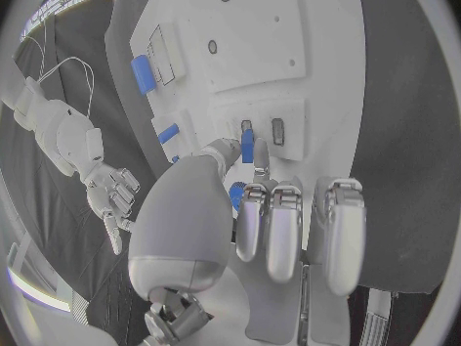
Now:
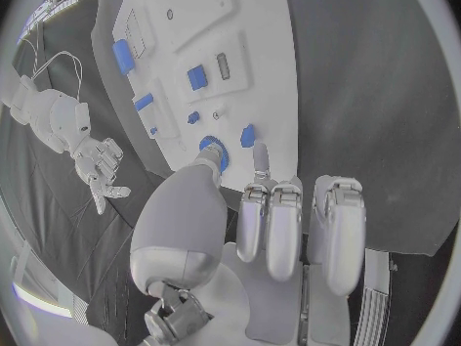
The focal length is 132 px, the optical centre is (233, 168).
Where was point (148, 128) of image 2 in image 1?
[170, 156]
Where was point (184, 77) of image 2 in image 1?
[223, 123]
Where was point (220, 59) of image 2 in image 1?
[275, 123]
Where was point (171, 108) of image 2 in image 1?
[200, 146]
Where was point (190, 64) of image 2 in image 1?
[235, 114]
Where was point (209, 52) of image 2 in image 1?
[262, 110]
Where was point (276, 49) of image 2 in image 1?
[339, 131]
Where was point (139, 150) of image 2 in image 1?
[153, 164]
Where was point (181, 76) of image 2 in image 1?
[219, 121]
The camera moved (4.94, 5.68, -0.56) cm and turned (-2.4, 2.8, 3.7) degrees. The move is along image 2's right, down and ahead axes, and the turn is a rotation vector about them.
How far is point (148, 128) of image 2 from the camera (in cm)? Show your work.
Match in image 1: (170, 156)
Lens distortion: too large to triangulate
Depth by eye: about 30.6 cm
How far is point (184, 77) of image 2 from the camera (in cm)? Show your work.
Match in image 1: (223, 123)
Lens distortion: too large to triangulate
Depth by eye: about 17.1 cm
